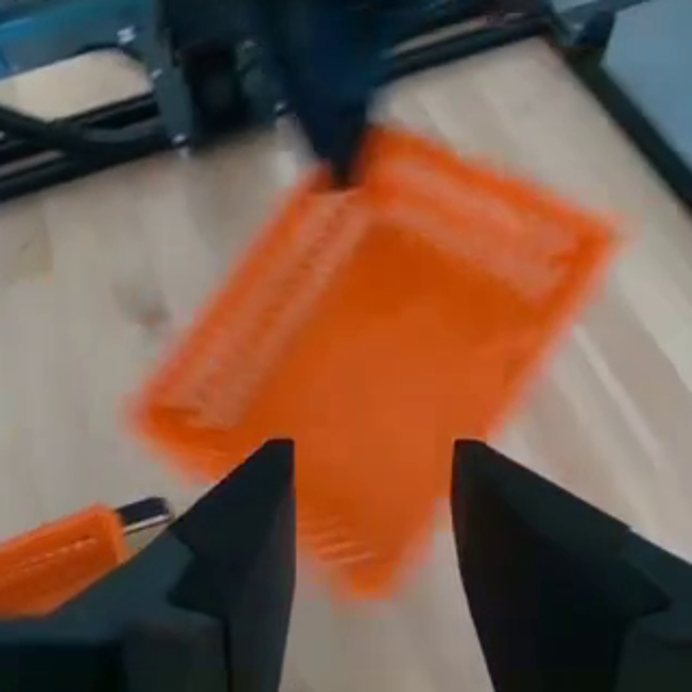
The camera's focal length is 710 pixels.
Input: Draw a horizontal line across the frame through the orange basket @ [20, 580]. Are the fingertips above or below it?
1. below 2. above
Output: 2
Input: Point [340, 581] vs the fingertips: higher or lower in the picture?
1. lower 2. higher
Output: 1
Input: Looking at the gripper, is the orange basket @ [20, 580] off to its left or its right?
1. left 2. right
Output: 1
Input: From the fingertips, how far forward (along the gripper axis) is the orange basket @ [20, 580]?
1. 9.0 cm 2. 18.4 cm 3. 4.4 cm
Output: 2
